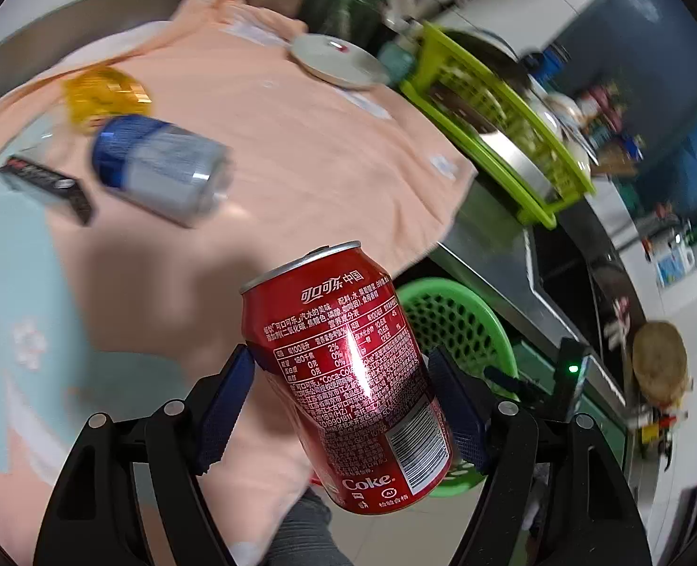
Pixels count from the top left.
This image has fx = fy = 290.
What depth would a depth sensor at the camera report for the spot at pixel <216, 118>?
9.9 inches
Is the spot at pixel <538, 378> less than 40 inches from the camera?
yes
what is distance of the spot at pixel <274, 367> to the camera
3.6 inches
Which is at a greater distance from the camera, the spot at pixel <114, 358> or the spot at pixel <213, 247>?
the spot at pixel <213, 247>
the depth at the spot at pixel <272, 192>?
9.7 inches
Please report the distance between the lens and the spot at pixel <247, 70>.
12.1 inches
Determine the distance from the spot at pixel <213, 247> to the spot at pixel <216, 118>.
6.3 inches
